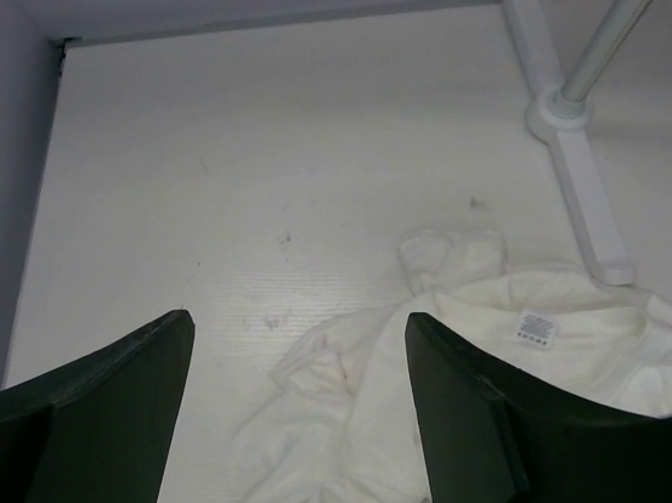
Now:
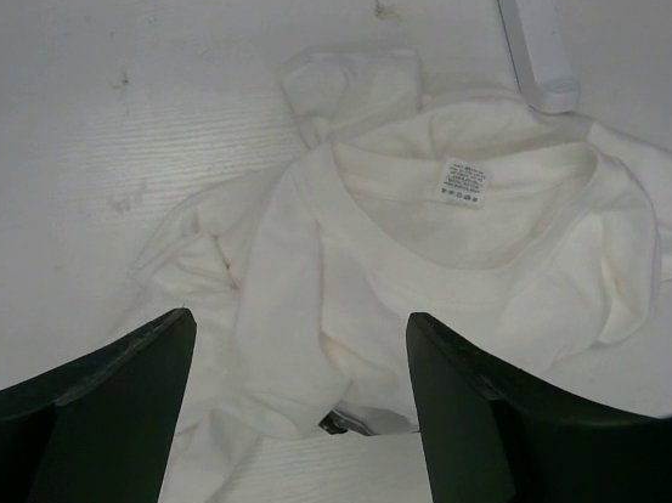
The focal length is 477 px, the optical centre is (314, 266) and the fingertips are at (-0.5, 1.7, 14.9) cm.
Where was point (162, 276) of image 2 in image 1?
[296, 377]
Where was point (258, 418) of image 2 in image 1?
[357, 502]
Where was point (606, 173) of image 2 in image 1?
[655, 333]
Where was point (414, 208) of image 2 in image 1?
[496, 345]
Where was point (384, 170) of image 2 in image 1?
[472, 315]
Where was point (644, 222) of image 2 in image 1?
out of view
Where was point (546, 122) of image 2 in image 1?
[606, 290]
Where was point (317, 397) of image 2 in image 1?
[407, 487]
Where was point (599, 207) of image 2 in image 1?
[653, 360]
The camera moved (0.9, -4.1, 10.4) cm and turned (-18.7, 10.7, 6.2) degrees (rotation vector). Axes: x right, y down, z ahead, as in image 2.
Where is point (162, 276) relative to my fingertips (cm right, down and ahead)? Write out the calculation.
In image 1: (296, 377)
Lens distortion: small
Without the rotation = (296, 377) rotated by (18.7, -10.7, -6.2) degrees = (210, 226)
Shift in y = 226 - 276 = -50 px
Pixels from centre = 226 - 266 = -40 px
Depth = (focal length * move down - pixels from centre * move ahead) / shift = (477 * (-4.1) - (-40) * 10.4) / (-50) = (-1955.7 - (-416)) / (-50) = -1539.7 / (-50) = 30.8 cm
Right of the camera = (x - centre x) * depth / focal length = (162 - 314) * 30.8 / 477 = -9.8 cm
Down from the camera = (y - centre y) * depth / focal length = (276 - 266) * 30.8 / 477 = 0.6 cm
From the fingertips = (right, down, depth) - fingertips = (-9.8, 0.6, 30.8) - (-0.5, 1.7, 14.9) = (-9.3, -1.1, 15.9) cm
Would the fingertips close on that exact spot? no
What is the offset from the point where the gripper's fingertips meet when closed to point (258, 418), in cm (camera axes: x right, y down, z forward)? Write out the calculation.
In image 1: (357, 502)
Lens distortion: small
Without the rotation = (357, 502) rotated by (18.7, -10.7, -6.2) degrees = (282, 329)
Shift in y = 329 - 418 = -89 px
Pixels from centre = 329 - 266 = 63 px
Depth = (focal length * move down - pixels from centre * move ahead) / shift = (477 * (-4.1) - 63 * 10.4) / (-89) = (-1955.7 - 655.2) / (-89) = -2610.9 / (-89) = 29.3 cm
Right of the camera = (x - centre x) * depth / focal length = (258 - 314) * 29.3 / 477 = -3.4 cm
Down from the camera = (y - centre y) * depth / focal length = (418 - 266) * 29.3 / 477 = 9.3 cm
From the fingertips = (right, down, depth) - fingertips = (-3.4, 9.3, 29.3) - (-0.5, 1.7, 14.9) = (-2.9, 7.6, 14.4) cm
Would the fingertips close on that exact spot? no
